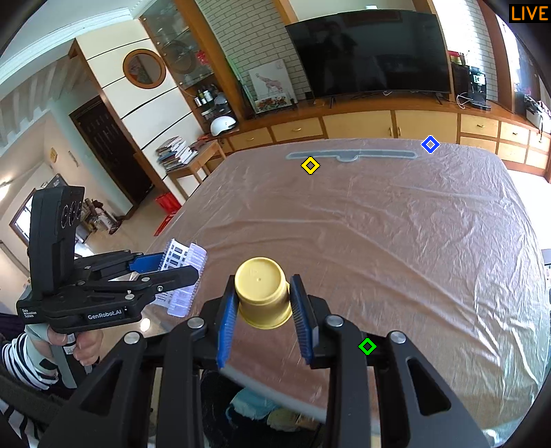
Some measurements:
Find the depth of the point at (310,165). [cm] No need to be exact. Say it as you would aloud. Thirty-eight centimetres
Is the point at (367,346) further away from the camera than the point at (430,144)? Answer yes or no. No
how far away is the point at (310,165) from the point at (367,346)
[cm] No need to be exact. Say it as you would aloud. Thirty-six centimetres
